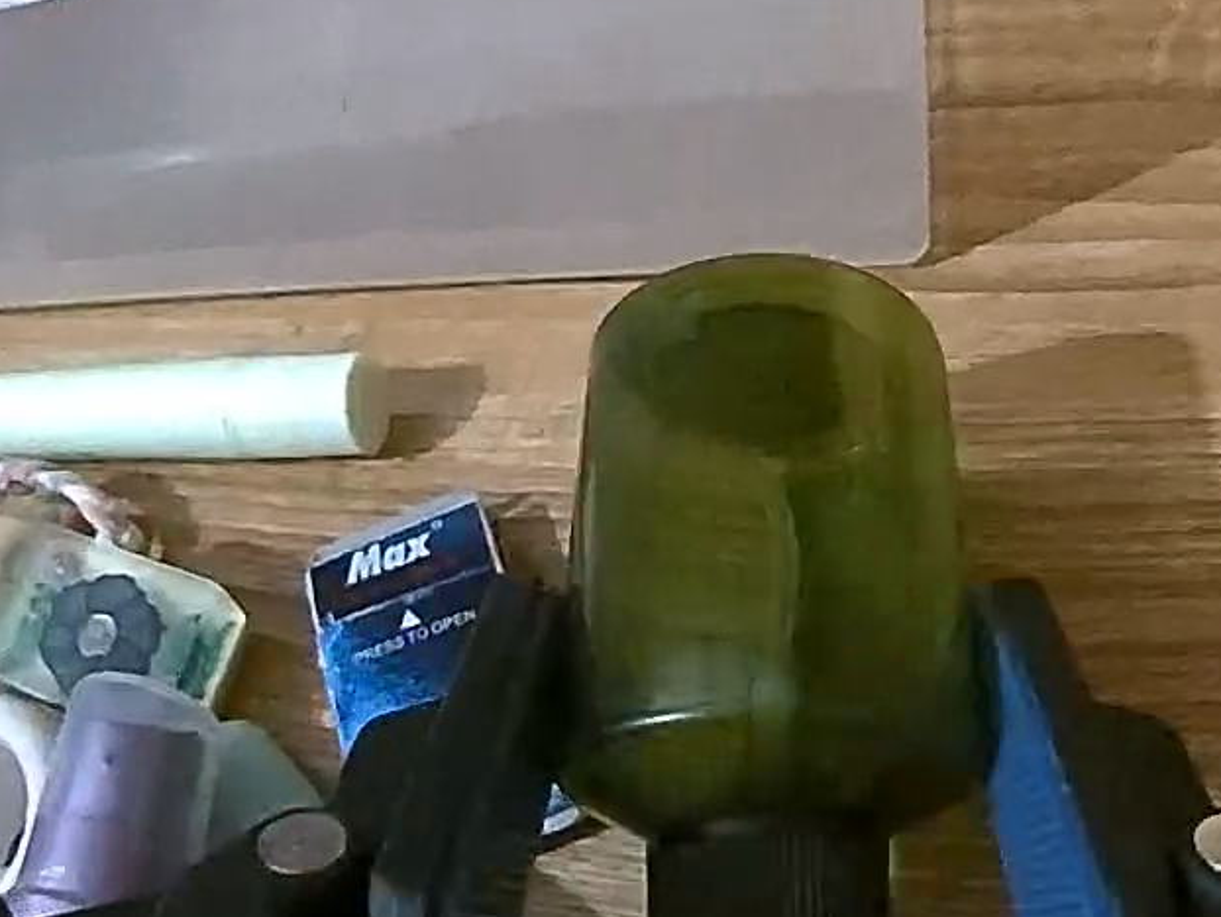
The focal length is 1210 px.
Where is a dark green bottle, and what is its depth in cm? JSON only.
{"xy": [762, 505], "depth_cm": 11.0}
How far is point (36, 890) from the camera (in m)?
0.100
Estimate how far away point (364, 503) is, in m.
0.173
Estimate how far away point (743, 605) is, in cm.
10.3
